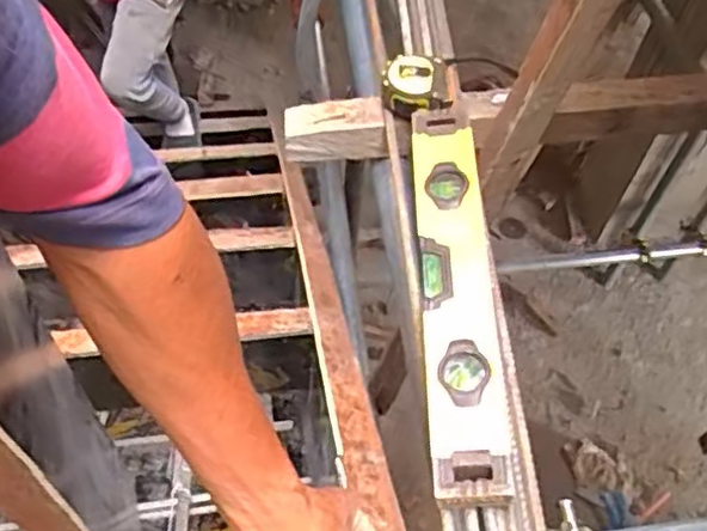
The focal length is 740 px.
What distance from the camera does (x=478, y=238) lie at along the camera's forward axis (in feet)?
2.223

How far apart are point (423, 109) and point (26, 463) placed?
1.611 feet

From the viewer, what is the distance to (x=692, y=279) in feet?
8.499

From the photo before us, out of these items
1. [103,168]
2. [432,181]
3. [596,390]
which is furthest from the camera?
[596,390]

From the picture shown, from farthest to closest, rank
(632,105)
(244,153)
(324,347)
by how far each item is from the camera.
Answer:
(244,153) → (324,347) → (632,105)

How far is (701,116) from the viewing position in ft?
2.840

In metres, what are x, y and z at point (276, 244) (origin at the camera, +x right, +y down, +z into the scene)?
(-0.148, -0.040, 1.427)

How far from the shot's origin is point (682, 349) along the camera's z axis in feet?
8.580

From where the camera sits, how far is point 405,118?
2.616 ft

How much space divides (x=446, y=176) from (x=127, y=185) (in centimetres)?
40.1

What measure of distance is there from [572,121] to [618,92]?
0.213ft

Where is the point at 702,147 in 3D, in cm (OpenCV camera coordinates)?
(109.4, -36.8, 233.2)

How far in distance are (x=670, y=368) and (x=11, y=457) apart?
7.751 feet

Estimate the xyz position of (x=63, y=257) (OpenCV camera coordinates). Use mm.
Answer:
(-153, -4, 394)

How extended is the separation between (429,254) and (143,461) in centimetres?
89.1

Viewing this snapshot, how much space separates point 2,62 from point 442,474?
1.348 ft

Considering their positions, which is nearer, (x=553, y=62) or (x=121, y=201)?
(x=121, y=201)

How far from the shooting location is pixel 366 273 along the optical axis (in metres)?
2.506

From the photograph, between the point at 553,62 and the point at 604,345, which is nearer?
the point at 553,62

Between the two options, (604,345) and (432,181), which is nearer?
(432,181)

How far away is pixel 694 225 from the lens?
7.997 feet

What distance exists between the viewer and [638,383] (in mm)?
2456

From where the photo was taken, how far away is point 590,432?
2.284 m
